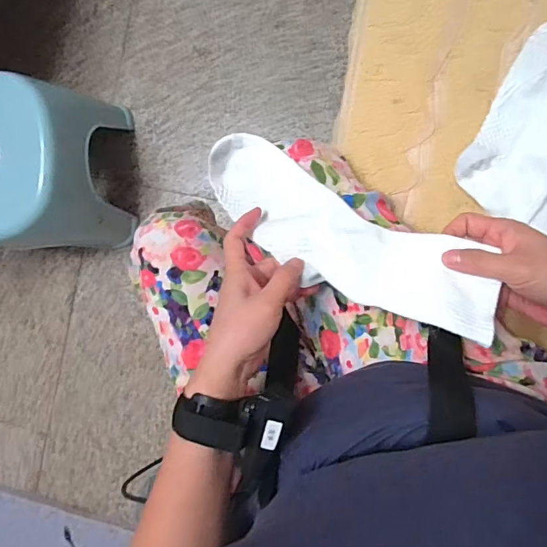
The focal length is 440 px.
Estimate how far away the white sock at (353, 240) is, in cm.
40.6
